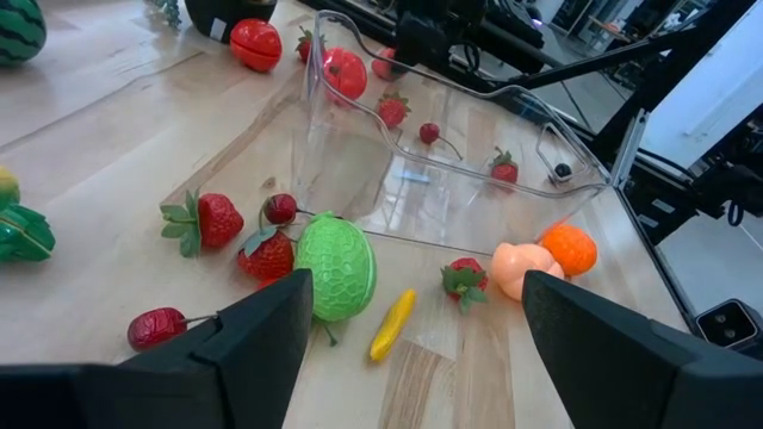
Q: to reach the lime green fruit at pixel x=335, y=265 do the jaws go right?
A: no
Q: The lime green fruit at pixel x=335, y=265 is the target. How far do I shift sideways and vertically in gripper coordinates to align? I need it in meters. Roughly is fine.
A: left 0.04 metres, down 0.04 metres
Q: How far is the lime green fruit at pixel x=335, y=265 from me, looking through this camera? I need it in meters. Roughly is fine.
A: 0.20 metres
